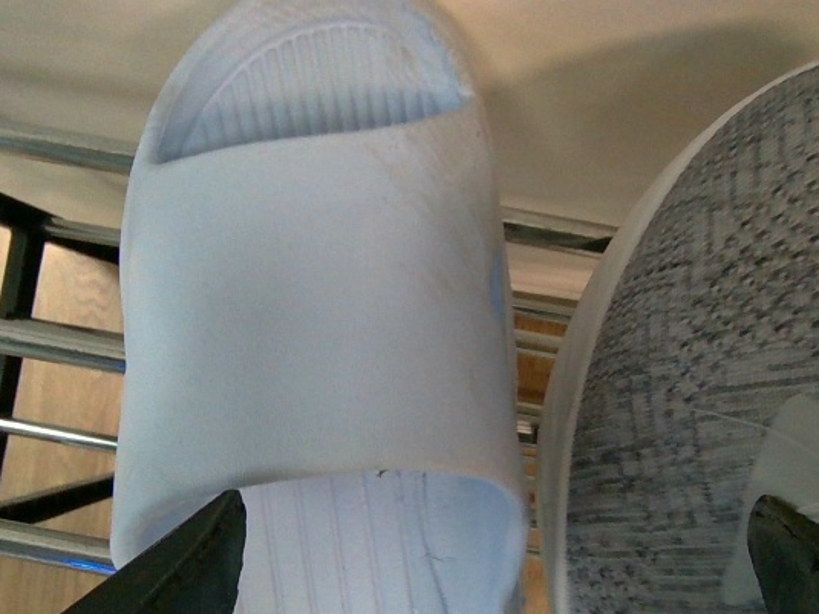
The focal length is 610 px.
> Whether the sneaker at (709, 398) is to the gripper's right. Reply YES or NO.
YES
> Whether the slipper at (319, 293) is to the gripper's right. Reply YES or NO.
NO
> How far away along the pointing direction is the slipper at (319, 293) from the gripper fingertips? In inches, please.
1.4 inches.
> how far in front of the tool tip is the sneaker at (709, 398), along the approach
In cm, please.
1.7 centimeters more.
